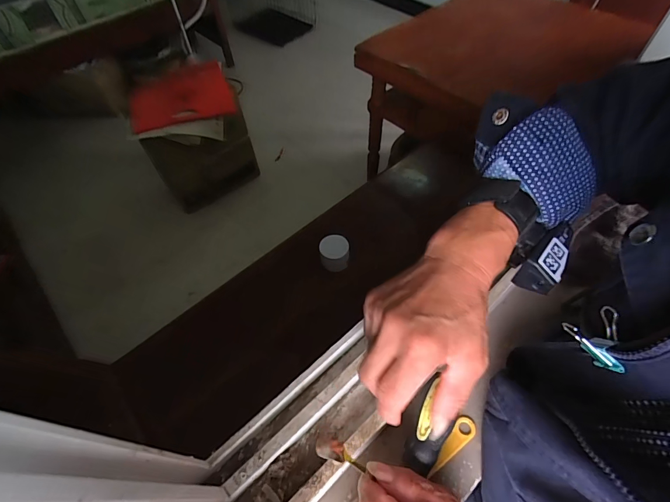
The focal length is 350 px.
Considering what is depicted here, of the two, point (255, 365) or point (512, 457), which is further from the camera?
point (255, 365)

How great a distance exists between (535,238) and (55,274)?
1.955 metres

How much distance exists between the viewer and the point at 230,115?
4.705ft

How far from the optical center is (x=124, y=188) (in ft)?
5.805

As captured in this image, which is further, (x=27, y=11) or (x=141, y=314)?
(x=27, y=11)

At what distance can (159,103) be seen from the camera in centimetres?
140.4

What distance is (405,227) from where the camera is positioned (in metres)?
0.848

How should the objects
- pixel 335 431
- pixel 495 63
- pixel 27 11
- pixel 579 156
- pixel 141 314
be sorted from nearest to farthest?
pixel 579 156
pixel 335 431
pixel 495 63
pixel 141 314
pixel 27 11

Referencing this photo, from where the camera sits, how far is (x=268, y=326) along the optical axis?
79.5cm

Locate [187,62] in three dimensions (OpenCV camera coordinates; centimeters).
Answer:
(-85.3, -108.6, 204.0)

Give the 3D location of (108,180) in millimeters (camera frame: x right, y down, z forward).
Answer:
(-1153, -361, 1798)

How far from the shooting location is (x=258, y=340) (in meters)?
0.796

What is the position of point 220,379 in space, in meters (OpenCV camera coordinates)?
(-0.259, 0.289, 0.798)

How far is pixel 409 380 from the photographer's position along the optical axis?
0.244 metres

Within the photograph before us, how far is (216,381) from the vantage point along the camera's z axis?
798 mm

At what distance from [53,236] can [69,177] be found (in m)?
0.313

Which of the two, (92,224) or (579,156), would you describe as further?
(92,224)

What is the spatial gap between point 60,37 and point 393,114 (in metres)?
1.837

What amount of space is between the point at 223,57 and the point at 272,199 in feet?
3.603

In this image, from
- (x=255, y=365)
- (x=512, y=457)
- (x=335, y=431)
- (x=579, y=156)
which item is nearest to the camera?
(x=512, y=457)

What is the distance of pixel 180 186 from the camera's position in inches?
63.04

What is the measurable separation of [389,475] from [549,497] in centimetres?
10.3

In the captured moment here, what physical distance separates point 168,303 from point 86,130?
1.151 metres
